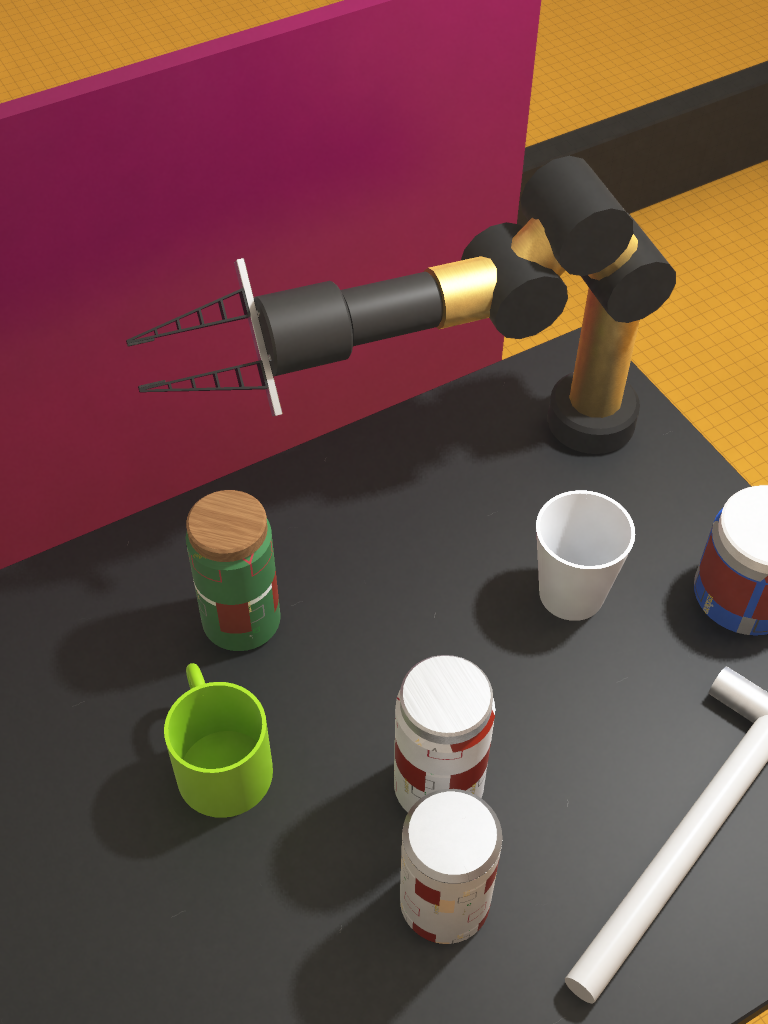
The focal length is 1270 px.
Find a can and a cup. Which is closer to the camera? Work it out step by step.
Can: pixel (449, 865), depth ≈ 82.1 cm
Cup: pixel (583, 542), depth ≈ 108.8 cm
Depths: 82.1 < 108.8
Closer: can
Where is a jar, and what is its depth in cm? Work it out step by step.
Pixel: (233, 569)
Edge pixels: (192, 575), (274, 566)
Apparent span = sqrt((274 - 192)^2 + (575 - 566)^2) = 82 px
Real span ≈ 6.3 cm
Distance = focal length * real span / apparent span = 1270 * 6.3 / 82 = 97.6 cm
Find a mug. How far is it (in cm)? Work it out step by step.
Pixel: (219, 741)
Edge pixels: (208, 683), (227, 816)
Apparent span = sqrt((227 - 208)^2 + (816 - 683)^2) = 134 px
Real span ≈ 10.2 cm
Distance = focal length * real span / apparent span = 1270 * 10.2 / 134 = 96.7 cm
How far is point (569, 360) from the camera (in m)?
1.272
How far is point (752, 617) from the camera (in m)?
1.047
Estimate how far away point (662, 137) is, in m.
2.457
